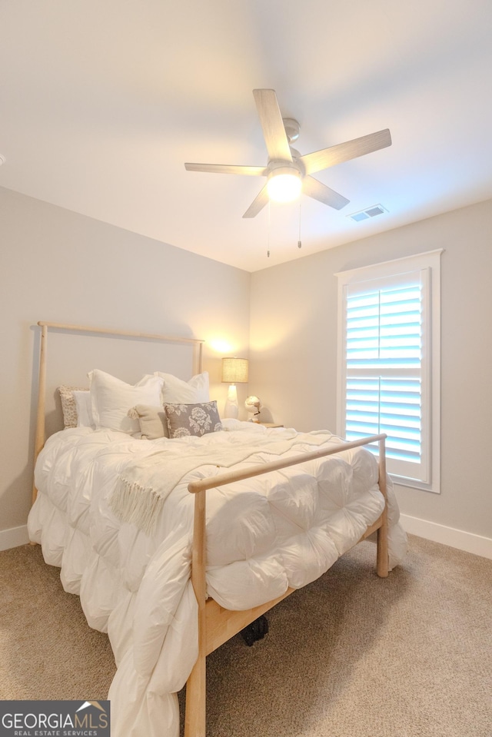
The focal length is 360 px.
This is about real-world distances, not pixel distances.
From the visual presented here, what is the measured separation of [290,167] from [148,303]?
2.05 metres

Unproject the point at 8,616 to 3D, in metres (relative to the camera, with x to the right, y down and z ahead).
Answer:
(-1.21, 1.26, 1.84)

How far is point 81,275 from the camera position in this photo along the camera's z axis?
302 centimetres

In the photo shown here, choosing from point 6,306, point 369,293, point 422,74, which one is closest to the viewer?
point 422,74

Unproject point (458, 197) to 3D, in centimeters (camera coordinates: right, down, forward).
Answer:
(158, -127, 270)

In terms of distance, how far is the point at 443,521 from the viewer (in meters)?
2.85

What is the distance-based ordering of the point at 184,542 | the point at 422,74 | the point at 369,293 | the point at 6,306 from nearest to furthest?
the point at 184,542 → the point at 422,74 → the point at 6,306 → the point at 369,293

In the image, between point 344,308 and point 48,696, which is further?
point 344,308

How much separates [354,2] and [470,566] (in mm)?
3121

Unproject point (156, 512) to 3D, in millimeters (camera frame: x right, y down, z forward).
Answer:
(-346, 556, 1399)

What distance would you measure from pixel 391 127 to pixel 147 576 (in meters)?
2.42

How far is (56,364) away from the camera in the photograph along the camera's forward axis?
113 inches

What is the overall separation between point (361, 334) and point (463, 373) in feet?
2.98

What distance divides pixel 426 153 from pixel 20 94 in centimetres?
223

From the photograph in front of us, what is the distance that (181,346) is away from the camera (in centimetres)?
374

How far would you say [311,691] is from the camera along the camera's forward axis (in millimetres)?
1410

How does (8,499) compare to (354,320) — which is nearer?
(8,499)

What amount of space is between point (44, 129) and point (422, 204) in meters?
2.60

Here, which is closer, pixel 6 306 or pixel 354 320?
pixel 6 306

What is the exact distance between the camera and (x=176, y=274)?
371 centimetres

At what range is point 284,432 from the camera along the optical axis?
2.60 meters

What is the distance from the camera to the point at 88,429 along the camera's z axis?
8.50ft

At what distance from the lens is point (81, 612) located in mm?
1887
